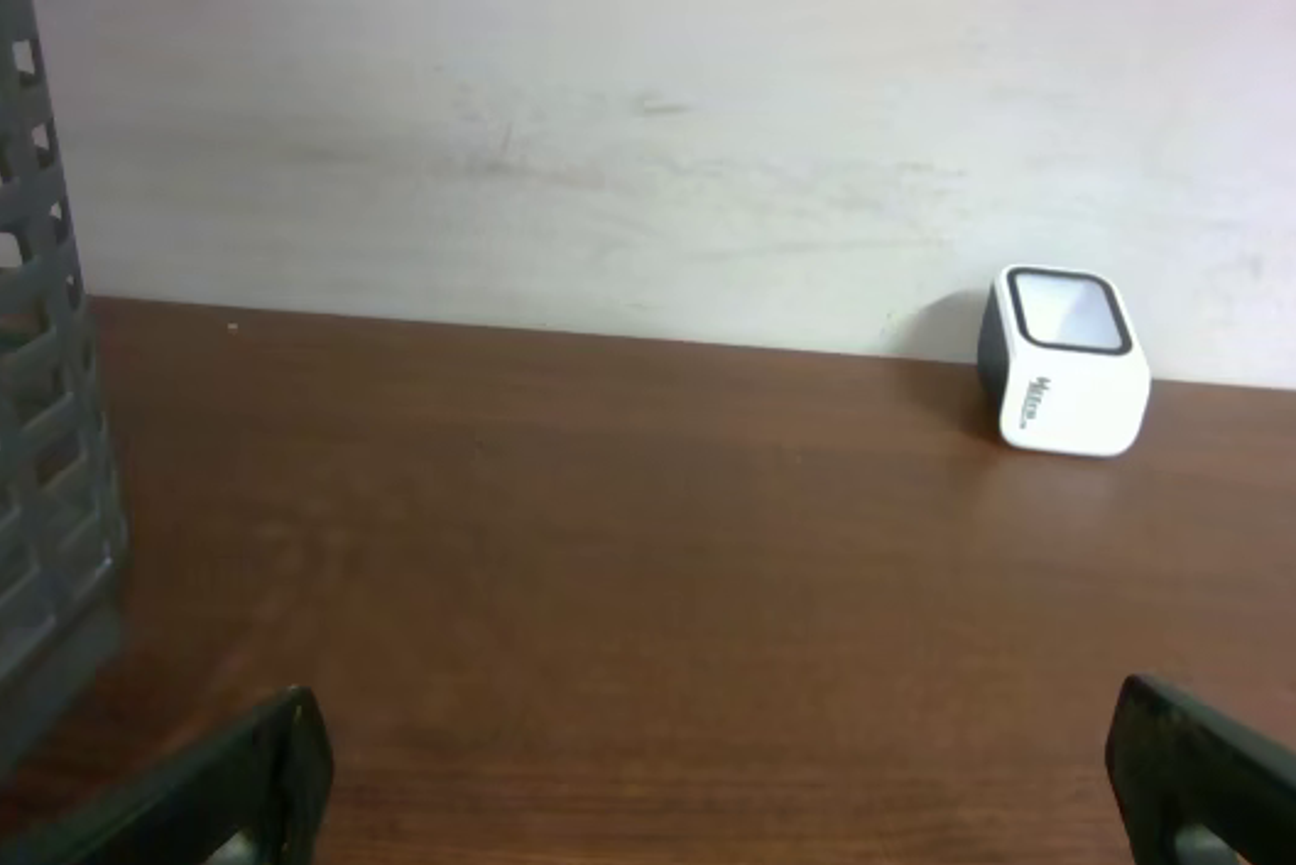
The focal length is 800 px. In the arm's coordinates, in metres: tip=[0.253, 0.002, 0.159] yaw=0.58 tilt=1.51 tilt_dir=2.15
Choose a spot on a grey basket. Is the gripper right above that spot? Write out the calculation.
Grey basket: at (28, 488)
Where the gripper would land: below the image
Offset right in the image ≈ -0.211 m
Offset up in the image ≈ 0.139 m
Image right, in the arm's axes = (cos(yaw), sin(yaw)) = (cos(0.58), sin(0.58)) = (0.836, 0.548)
Image up, in the arm's axes = (-sin(yaw), cos(yaw)) = (-0.548, 0.836)
Move = offset right · image right + offset up · image up = -0.211 · (0.836, 0.548) + 0.139 · (-0.548, 0.836) = (-0.253, 0.001) m
Target = tip + move = (0.253, 0.002) + (-0.253, 0.001) = (0.000, 0.003) m
Length of the move = √((-0.253)² + 0.001²) = 0.253 m
Lined up (within 0.02 m)? 0.253 ≥ 0.02, so no
